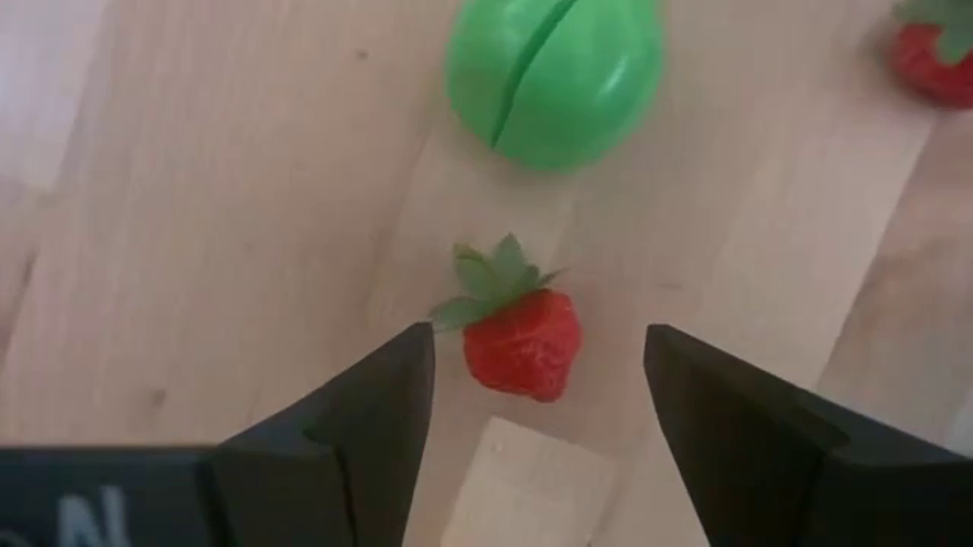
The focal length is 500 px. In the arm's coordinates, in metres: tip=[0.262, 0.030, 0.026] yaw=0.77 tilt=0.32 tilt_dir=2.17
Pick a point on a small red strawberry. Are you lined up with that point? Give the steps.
Small red strawberry: pixel (514, 318)
Going straight down, the gripper lands at: (521, 338)
Gap right in the picture ≈ -0.001 m
Gap up in the picture ≈ 0.004 m
Picture right, in the arm's axes = (cos(yaw), sin(yaw)) = (cos(0.77), sin(0.77)) = (0.718, 0.696)
Picture up, in the arm's axes = (-sin(yaw), cos(yaw)) = (-0.696, 0.718)
Move = gap right · picture right + gap up · picture up = -0.001 · (0.718, 0.696) + 0.004 · (-0.696, 0.718) = (-0.004, 0.002) m
Target = tip + move = (0.262, 0.030) + (-0.004, 0.002) = (0.258, 0.032) m
Distance to move = √((-0.004)² + 0.002²) = 0.004 m
Lined up (within 0.02 m)? 0.004 < 0.02, so yes
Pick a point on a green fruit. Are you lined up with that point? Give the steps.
Green fruit: pixel (555, 60)
Going straight down, the gripper lands at: (521, 338)
Gap right in the picture ≈ 0.003 m
Gap up in the picture ≈ 0.060 m
Picture right, in the arm's axes = (cos(yaw), sin(yaw)) = (cos(0.77), sin(0.77)) = (0.718, 0.696)
Picture up, in the arm's axes = (-sin(yaw), cos(yaw)) = (-0.696, 0.718)
Move = gap right · picture right + gap up · picture up = 0.003 · (0.718, 0.696) + 0.060 · (-0.696, 0.718) = (-0.040, 0.045) m
Target = tip + move = (0.262, 0.030) + (-0.040, 0.045) = (0.222, 0.075) m
Distance to move = √((-0.040)² + 0.045²) = 0.060 m
Lined up (within 0.02 m)? 0.060 ≥ 0.02, so no
